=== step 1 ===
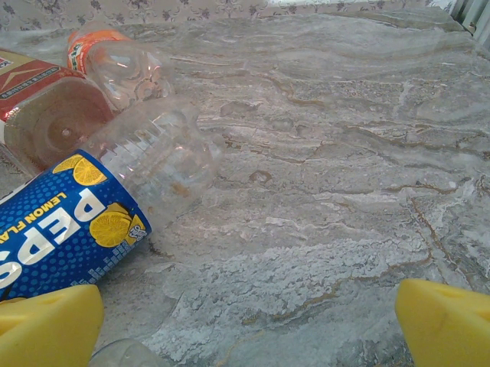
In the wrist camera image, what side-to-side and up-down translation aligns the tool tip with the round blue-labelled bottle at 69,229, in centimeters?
7.4 centimeters left; 0.2 centimeters up
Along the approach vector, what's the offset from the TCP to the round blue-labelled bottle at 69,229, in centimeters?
3.4 centimeters
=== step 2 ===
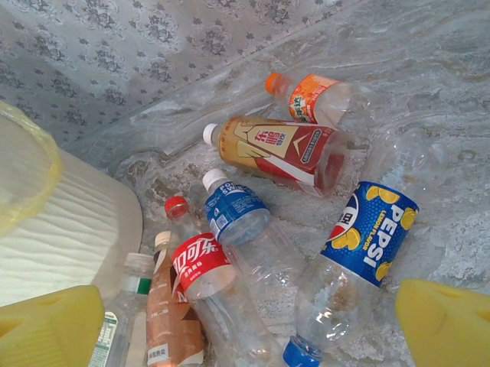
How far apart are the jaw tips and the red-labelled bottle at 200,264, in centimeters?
22.7 centimeters
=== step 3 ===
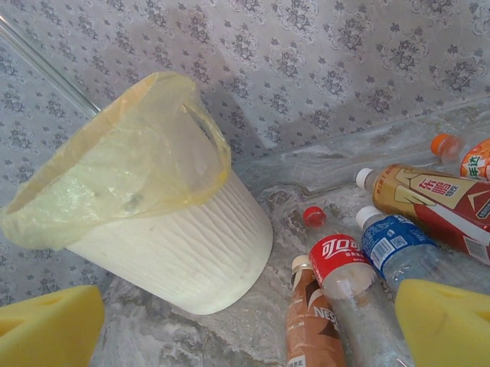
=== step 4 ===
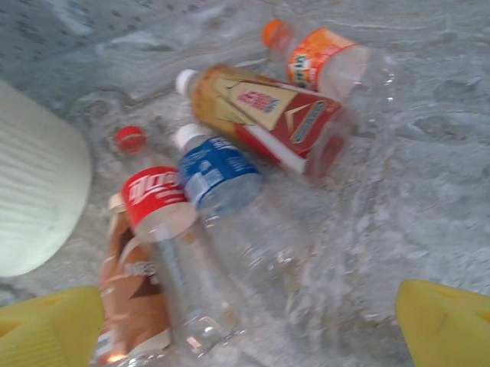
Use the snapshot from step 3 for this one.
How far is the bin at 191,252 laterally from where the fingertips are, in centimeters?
6.9 centimeters left
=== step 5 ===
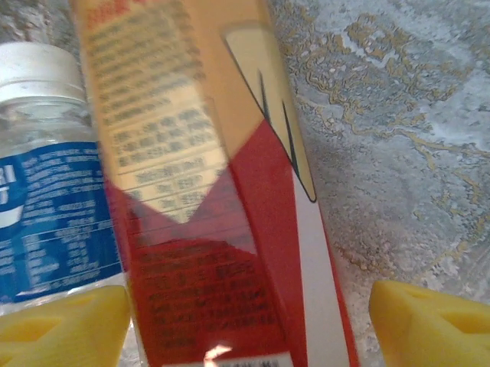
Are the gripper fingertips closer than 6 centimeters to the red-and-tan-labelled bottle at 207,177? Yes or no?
yes
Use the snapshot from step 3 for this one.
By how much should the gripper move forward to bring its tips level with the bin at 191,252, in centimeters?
23.8 centimeters
